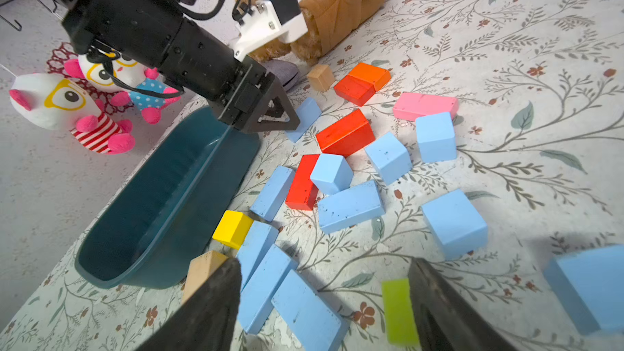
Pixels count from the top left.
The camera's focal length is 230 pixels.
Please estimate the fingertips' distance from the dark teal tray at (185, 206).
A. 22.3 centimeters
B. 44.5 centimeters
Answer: A.
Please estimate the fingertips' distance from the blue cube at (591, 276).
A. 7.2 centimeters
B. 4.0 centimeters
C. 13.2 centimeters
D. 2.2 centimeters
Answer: C.
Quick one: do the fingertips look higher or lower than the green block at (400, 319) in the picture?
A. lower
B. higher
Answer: B.
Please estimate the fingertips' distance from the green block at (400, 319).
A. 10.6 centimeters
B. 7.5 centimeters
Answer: B.
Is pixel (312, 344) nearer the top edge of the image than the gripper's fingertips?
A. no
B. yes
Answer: A.
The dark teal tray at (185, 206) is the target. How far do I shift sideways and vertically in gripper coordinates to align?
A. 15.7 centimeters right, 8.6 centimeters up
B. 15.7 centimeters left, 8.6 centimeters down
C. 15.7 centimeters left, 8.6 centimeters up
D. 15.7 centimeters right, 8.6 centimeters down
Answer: B.
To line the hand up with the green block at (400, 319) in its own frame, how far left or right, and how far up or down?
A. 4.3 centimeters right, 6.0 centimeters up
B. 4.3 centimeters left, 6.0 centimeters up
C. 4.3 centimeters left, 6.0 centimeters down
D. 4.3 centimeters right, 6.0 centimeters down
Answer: D.
